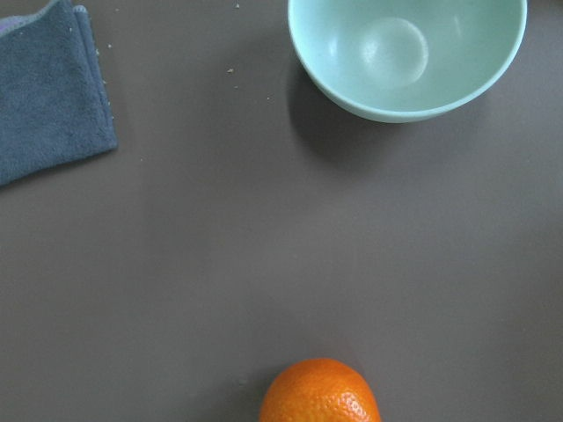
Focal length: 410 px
Q1. Does the gap between the lens and the point at (x=357, y=74) exceed 0.4 meters?
A1. no

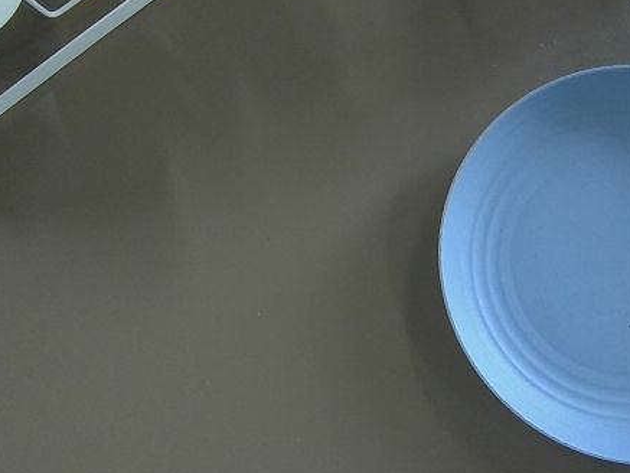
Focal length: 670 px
Q2. Does the gap between the lens and the point at (x=472, y=93) exceed 0.9 meters?
A2. no

